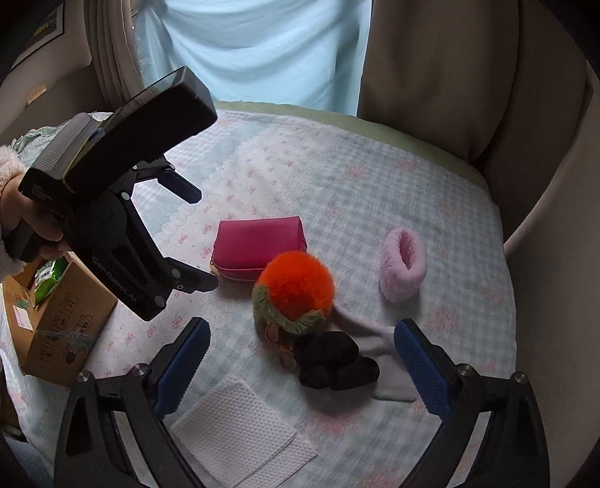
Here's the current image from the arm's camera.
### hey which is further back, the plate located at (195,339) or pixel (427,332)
no plate in this image

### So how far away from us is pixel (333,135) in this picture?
42.8 centimetres

